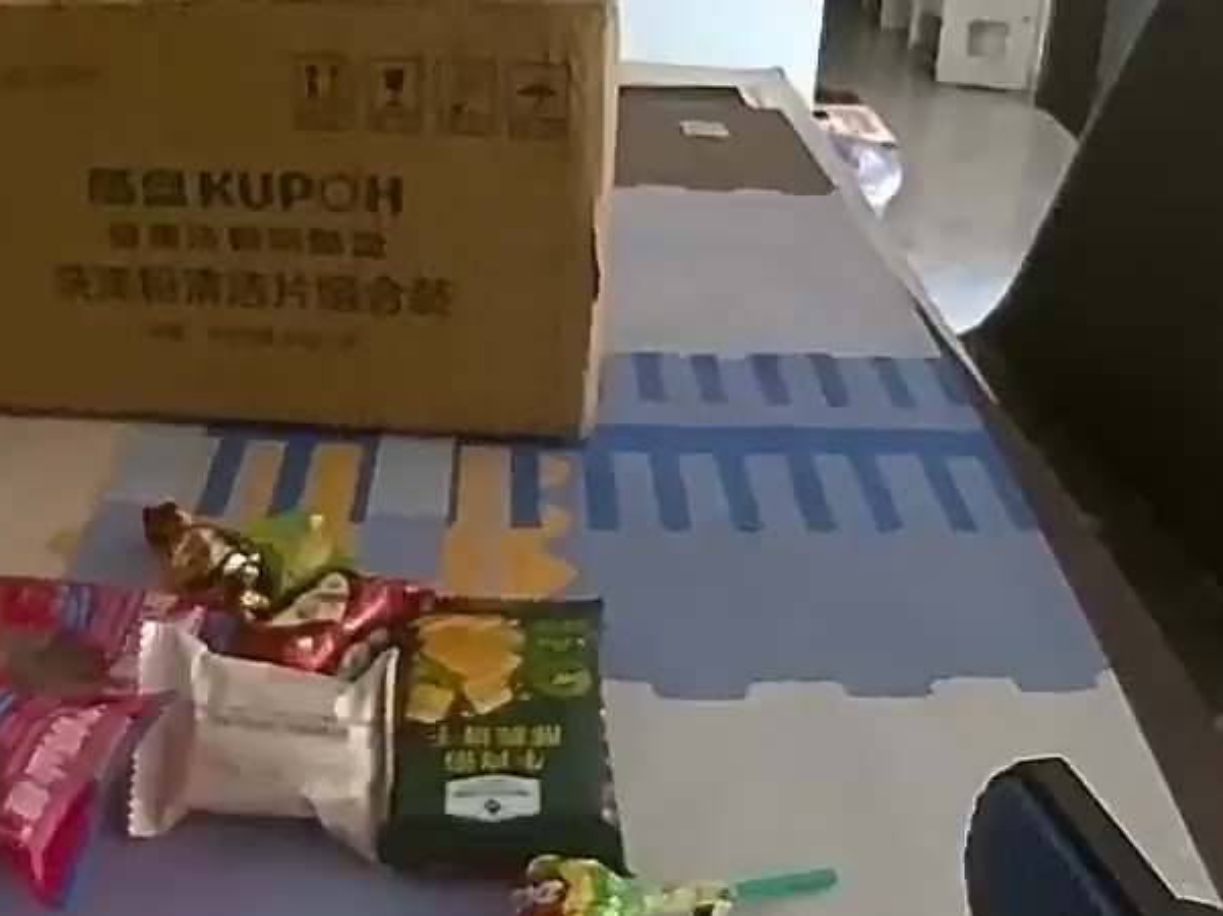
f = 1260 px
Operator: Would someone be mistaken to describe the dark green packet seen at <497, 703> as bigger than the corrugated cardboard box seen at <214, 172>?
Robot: yes
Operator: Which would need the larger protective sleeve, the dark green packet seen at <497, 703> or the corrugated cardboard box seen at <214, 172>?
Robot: the corrugated cardboard box
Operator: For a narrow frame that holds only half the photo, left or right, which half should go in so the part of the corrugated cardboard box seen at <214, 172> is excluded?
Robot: right
